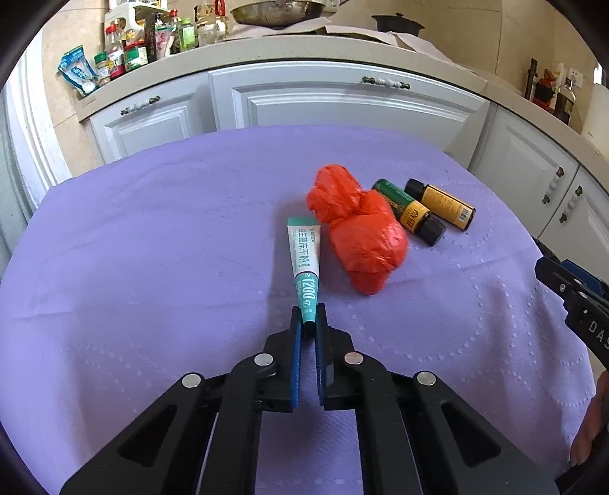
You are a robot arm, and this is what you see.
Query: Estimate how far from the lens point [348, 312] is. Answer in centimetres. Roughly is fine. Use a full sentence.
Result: The distance between the lens and point [348, 312] is 13 cm.
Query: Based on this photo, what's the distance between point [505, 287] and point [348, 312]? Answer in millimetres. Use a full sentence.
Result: The Euclidean distance from point [505, 287] to point [348, 312] measures 138 mm.
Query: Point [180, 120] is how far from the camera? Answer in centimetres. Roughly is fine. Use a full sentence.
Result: Seen from the camera, point [180, 120] lies at a depth of 44 cm.
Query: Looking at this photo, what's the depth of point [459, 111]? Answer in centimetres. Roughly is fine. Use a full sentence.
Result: The estimated depth of point [459, 111] from the camera is 47 cm.
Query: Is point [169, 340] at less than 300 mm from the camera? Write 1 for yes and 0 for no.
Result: 1
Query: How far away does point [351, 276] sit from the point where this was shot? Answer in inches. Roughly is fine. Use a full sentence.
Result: The distance from the camera to point [351, 276] is 5 in.
